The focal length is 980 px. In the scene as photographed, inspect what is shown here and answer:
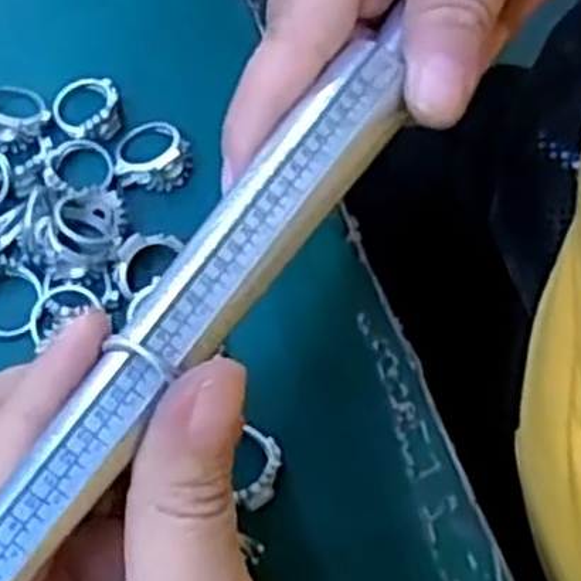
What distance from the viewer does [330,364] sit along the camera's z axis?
0.287 meters

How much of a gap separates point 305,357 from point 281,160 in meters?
0.085

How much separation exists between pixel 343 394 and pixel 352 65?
0.320ft

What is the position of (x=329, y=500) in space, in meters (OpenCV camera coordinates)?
(0.011, 0.058, 0.272)

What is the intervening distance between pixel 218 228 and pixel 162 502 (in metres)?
0.058

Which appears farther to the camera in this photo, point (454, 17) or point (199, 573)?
point (454, 17)

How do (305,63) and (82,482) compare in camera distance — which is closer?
(82,482)

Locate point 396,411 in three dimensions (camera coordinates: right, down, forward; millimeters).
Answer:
(30, 35, 285)

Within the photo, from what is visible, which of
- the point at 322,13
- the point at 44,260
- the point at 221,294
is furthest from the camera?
the point at 44,260

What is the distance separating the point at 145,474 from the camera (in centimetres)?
18.5

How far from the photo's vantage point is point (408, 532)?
0.273 m

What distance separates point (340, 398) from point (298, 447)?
19 millimetres

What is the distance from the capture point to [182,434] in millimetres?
181

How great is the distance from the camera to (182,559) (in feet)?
0.592

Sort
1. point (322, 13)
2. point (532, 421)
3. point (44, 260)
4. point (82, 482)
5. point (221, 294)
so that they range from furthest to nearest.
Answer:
point (532, 421) > point (44, 260) > point (322, 13) > point (221, 294) > point (82, 482)

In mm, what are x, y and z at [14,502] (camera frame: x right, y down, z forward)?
(-49, 38, 171)

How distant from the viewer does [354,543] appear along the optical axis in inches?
10.60

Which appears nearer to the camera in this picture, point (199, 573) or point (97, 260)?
point (199, 573)

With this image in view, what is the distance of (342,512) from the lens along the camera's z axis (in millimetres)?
272

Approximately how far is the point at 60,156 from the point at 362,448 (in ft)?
0.422

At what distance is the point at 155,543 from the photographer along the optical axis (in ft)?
0.598

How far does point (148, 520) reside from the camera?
0.184m

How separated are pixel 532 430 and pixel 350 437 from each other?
84 millimetres
